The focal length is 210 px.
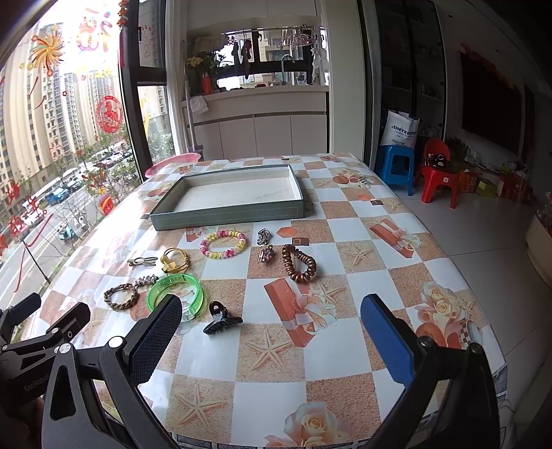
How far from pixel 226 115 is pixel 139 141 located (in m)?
0.705

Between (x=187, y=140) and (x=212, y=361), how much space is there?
1.821 metres

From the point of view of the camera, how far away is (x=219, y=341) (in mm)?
197

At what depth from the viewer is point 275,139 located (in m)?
1.589

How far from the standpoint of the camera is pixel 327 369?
0.164 metres

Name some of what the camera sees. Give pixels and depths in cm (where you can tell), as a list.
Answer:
- pink-yellow bead bracelet [223,244]
- grey tray [227,216]: 36.9 cm
- table [345,397]: 13.8 cm

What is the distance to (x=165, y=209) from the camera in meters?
0.424

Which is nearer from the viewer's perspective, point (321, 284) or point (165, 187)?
point (321, 284)

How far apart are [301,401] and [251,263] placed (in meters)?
0.192

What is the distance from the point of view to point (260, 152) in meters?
1.671

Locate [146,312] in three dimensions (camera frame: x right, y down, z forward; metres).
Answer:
(-0.158, 0.098, 0.225)

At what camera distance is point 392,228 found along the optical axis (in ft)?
1.073

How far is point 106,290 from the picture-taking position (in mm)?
252

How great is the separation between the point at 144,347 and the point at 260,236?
0.273m

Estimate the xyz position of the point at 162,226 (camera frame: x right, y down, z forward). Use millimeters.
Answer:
(-211, -19, 376)

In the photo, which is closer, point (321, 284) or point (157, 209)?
point (321, 284)

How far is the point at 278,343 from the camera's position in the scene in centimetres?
19.2
